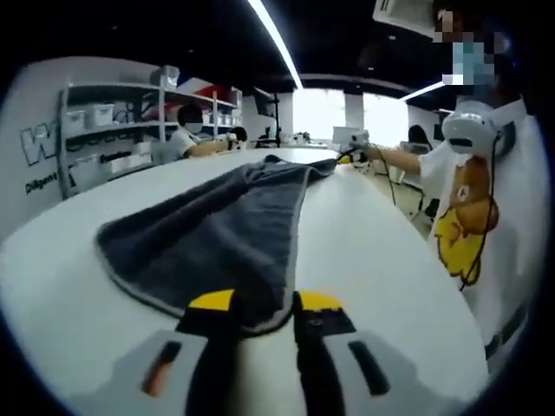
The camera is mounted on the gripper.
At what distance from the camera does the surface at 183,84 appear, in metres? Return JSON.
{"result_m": 3.10}
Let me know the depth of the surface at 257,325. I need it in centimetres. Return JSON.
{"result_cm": 10}
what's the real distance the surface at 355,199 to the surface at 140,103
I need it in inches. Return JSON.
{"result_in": 134}
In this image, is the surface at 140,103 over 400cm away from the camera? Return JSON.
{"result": false}
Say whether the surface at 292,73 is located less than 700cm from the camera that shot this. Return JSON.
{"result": true}
